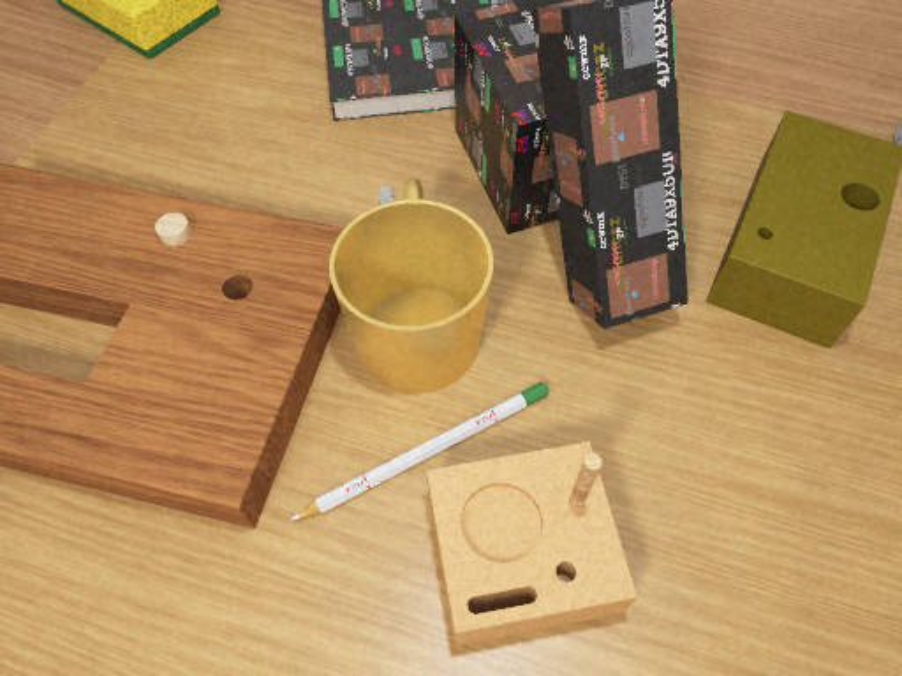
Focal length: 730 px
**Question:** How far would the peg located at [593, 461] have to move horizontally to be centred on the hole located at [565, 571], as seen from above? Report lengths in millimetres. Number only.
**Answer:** 29

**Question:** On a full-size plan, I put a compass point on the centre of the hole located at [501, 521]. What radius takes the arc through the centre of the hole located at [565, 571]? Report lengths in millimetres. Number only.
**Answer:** 32

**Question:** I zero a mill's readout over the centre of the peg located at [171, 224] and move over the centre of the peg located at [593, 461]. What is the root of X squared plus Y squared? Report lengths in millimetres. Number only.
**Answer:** 243

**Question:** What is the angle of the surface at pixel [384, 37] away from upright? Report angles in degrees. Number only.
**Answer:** 90

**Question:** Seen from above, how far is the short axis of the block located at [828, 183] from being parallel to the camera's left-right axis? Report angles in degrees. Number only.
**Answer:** 28

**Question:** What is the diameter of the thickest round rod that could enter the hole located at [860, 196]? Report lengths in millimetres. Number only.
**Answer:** 19

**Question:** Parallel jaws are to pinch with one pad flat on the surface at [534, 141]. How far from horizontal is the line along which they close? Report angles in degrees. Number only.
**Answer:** 0

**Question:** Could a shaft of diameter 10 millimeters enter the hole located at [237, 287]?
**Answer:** Yes

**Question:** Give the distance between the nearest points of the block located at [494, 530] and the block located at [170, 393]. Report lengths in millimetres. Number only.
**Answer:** 71

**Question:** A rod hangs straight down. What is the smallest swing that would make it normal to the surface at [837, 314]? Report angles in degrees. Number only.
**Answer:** 90

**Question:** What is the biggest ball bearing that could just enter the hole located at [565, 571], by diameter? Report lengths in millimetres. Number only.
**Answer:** 8

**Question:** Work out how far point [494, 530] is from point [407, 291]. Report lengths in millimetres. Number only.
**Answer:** 145

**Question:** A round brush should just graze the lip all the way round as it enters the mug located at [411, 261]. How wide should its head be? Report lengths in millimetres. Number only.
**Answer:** 68

